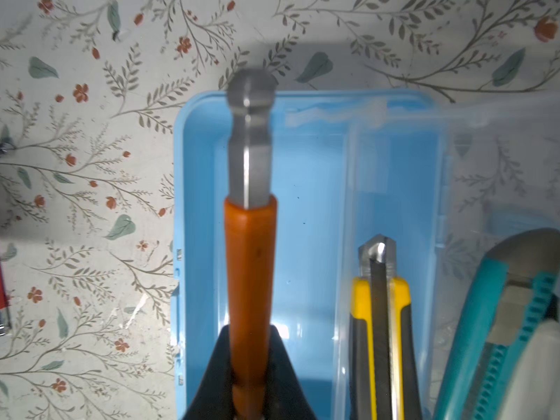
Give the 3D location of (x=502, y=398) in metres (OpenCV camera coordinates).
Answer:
(0.116, 0.093, 0.143)

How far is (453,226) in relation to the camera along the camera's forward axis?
21.9 centimetres

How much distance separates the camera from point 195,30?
0.197 m

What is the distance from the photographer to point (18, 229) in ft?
0.691

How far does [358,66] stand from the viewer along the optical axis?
0.670 feet

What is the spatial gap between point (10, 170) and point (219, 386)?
304 mm

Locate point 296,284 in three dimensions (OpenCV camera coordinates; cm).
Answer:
(1.3, 6.3, 22.0)

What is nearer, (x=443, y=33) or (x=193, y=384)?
(x=193, y=384)

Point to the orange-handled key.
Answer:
(251,261)

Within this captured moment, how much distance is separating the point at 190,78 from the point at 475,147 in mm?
247

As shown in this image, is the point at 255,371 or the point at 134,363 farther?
the point at 134,363

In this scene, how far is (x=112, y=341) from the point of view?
22.5 cm

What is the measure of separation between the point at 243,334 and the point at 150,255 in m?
0.192

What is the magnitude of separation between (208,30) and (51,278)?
27.6 centimetres

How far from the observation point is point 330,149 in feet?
0.683

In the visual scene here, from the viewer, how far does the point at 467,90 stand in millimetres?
209

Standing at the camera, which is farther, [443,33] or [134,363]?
[134,363]

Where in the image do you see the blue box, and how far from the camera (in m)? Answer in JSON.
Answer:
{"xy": [308, 218], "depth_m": 0.214}

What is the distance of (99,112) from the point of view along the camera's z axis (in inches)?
7.92
